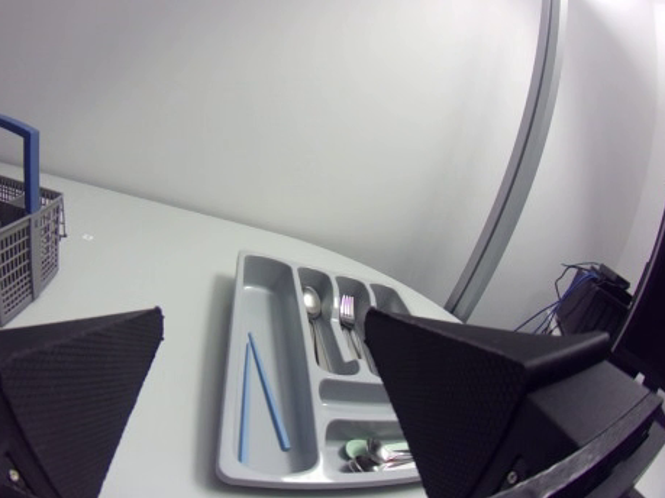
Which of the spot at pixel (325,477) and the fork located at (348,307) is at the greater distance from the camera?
the fork located at (348,307)
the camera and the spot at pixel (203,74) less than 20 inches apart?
no
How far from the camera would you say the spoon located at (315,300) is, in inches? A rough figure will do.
about 20 inches
